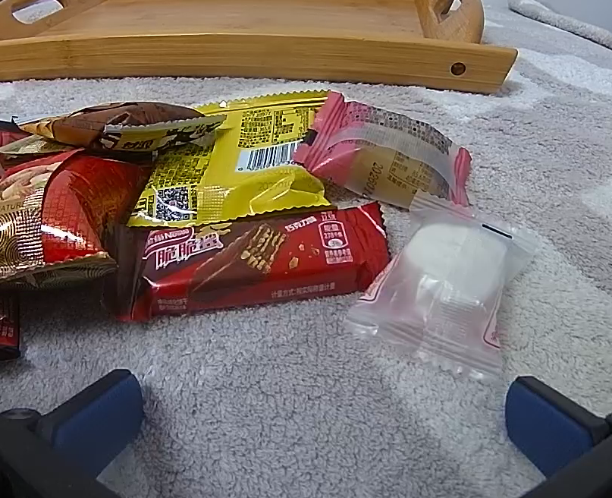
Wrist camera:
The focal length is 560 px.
Query: What's the camera depth reading for the spot at pixel <158, 173>? Use a full sentence.
Result: The spot at pixel <158, 173> is at a depth of 20.3 cm.
Query: is the camera less than 30 cm away from the spot at pixel <339, 370>
True or false?
Result: true
Query: I'd like to know the distance between the spot at pixel <561, 251> and the spot at pixel <1, 190>. Use a full sentence.
Result: The real-world distance between the spot at pixel <561, 251> and the spot at pixel <1, 190> is approximately 19.3 cm.
Query: Which is the more faraway one, the spot at pixel <270, 322> or the spot at pixel <223, 480>? Use a full sentence.
Result: Of the spot at pixel <270, 322> and the spot at pixel <223, 480>, the one sitting further away is the spot at pixel <270, 322>.
